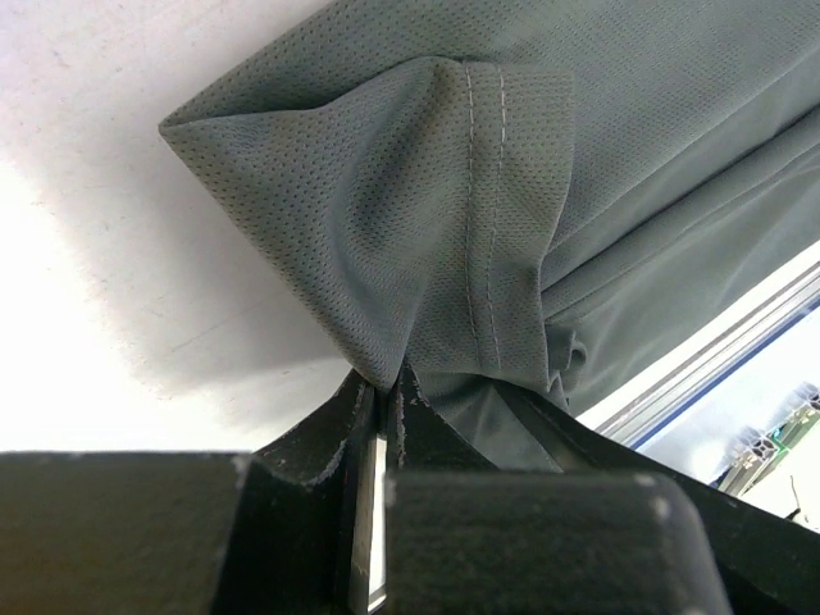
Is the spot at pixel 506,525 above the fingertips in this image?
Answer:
No.
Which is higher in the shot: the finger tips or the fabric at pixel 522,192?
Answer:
The fabric at pixel 522,192 is higher in the shot.
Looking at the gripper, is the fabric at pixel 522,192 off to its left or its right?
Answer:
Easy: right.
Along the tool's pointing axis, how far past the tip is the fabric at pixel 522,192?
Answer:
That'd be 0.02 meters.
